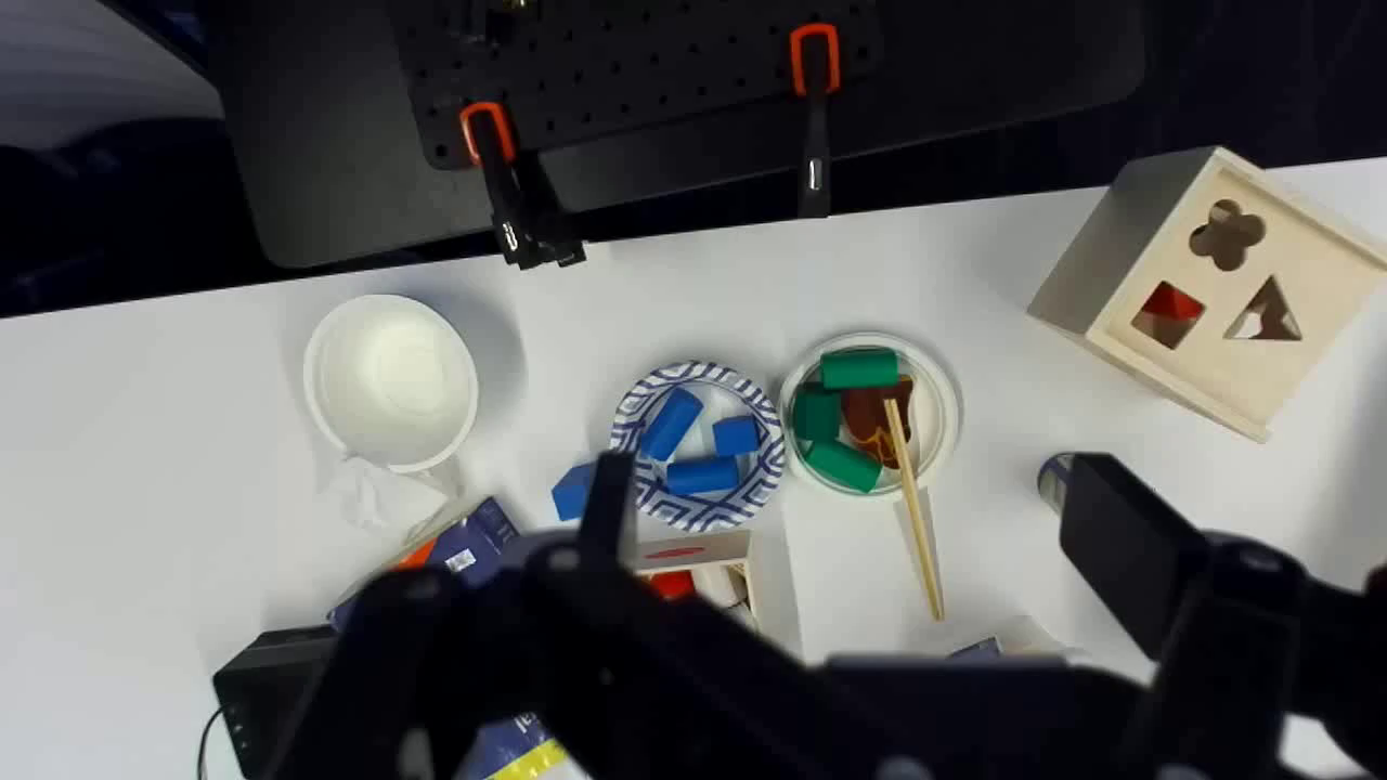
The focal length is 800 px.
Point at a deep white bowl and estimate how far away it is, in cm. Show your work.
Pixel: (335, 379)
Edges: (325, 317), (457, 449)
Span in the image = sqrt((457 - 325)**2 + (449 - 317)**2) = 187 px
True span ~ 15.0 cm
Distance from the camera = focal length * true span / span in the image = 800 * 15.0 / 187 = 64.2 cm
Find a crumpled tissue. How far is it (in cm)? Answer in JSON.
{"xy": [384, 495], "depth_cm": 73.1}
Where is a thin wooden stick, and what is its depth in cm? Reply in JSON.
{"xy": [920, 530], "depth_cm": 70.4}
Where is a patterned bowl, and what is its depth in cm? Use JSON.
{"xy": [710, 515], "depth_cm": 68.0}
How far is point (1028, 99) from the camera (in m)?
0.497
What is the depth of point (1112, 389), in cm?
67.6
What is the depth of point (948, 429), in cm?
68.6
